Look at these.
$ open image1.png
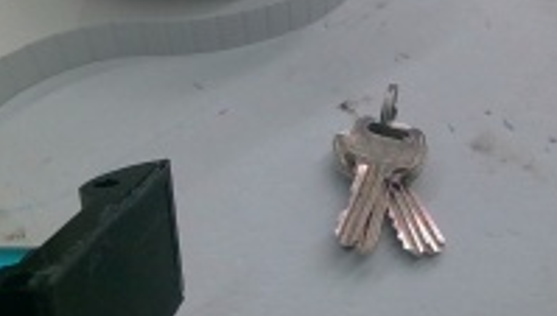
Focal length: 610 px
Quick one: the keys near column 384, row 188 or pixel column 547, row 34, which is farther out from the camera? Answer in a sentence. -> Seen from the camera, of pixel column 547, row 34 and the keys near column 384, row 188 the further one is pixel column 547, row 34.
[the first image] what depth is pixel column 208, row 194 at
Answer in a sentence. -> Pixel column 208, row 194 has a depth from the camera of 0.197 metres.
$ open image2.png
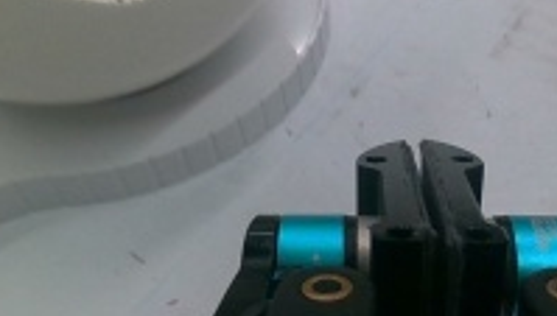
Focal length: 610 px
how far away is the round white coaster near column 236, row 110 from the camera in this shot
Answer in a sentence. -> By my estimate, the round white coaster near column 236, row 110 is 0.207 metres from the camera.
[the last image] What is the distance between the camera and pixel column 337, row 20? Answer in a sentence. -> The distance between the lens and pixel column 337, row 20 is 0.249 metres.
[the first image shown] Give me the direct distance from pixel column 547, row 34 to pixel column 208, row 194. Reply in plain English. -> Straight-line distance, pixel column 547, row 34 to pixel column 208, row 194: 0.161 metres.
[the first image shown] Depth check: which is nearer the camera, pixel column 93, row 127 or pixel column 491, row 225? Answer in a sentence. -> Of pixel column 93, row 127 and pixel column 491, row 225, the shallower in depth is pixel column 491, row 225.
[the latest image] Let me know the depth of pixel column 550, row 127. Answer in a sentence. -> Pixel column 550, row 127 lies at roughly 0.205 metres from the camera.
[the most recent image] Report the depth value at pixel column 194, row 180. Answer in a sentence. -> The picture puts pixel column 194, row 180 at a depth of 0.207 metres.
